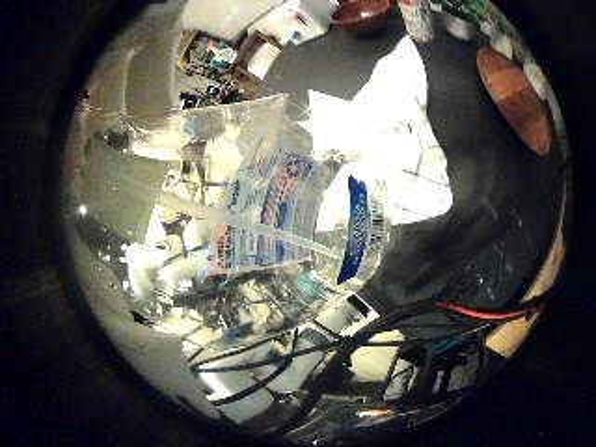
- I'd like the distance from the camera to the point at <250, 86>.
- 102.4 centimeters.
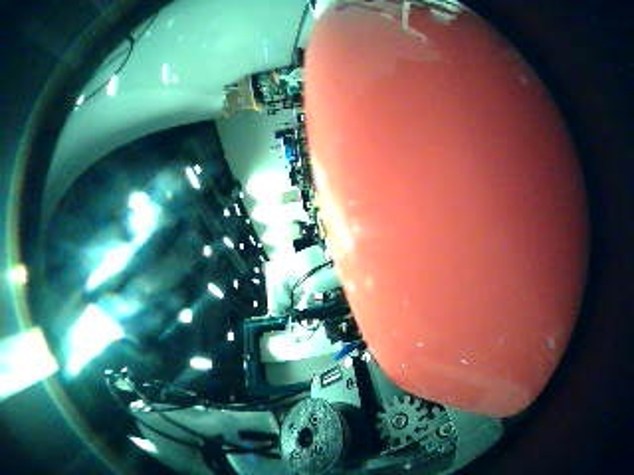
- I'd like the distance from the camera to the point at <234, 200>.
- 477.6 centimeters.
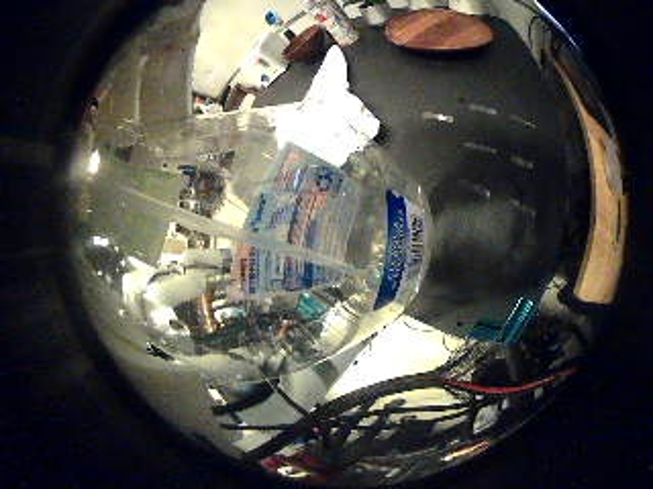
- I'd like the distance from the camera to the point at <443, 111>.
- 20.2 centimeters.
